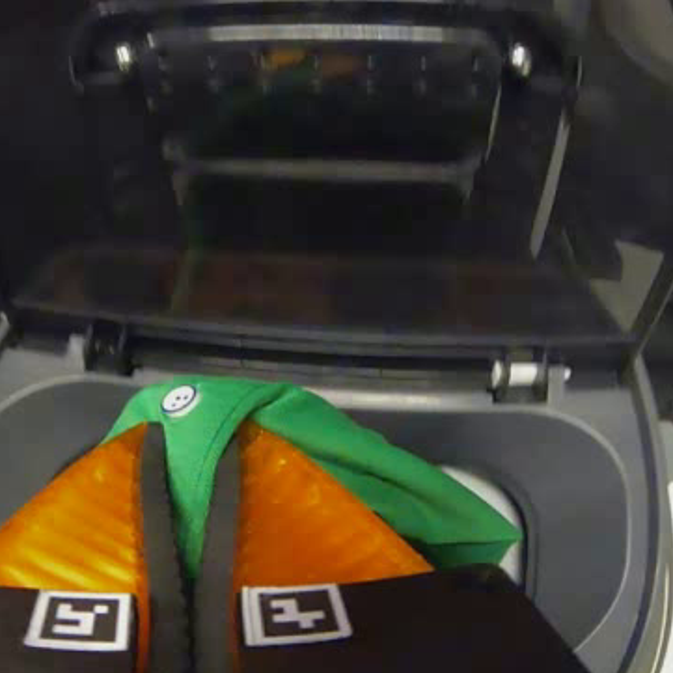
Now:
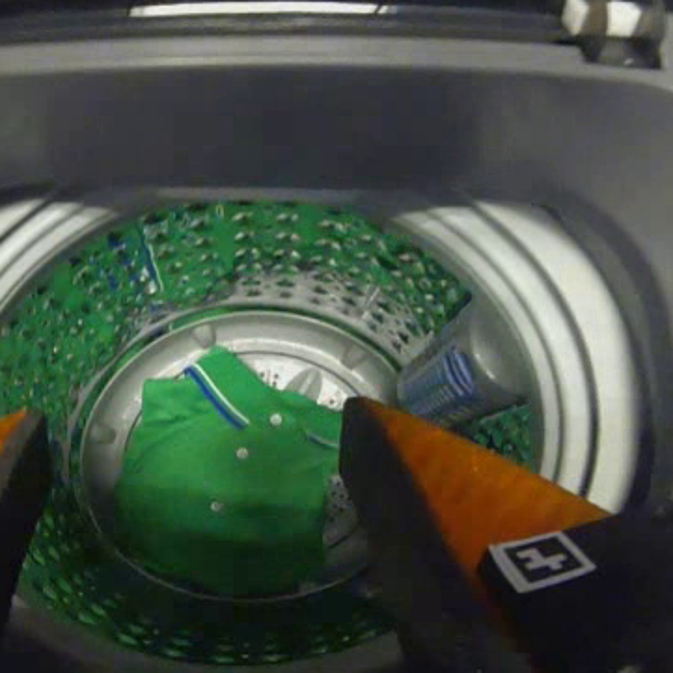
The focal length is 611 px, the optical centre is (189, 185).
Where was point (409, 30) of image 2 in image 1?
[397, 386]
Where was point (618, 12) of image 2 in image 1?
[522, 371]
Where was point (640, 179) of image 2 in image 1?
[534, 460]
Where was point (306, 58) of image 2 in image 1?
[336, 401]
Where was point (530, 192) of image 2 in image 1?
[468, 466]
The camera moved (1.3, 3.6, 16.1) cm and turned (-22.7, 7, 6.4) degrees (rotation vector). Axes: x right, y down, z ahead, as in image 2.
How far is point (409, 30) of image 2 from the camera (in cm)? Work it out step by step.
Match in image 1: (397, 386)
Lens distortion: too large to triangulate
Depth: about 16.2 cm
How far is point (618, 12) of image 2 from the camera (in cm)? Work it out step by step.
Match in image 1: (522, 371)
Lens distortion: too large to triangulate
Depth: about 14.2 cm
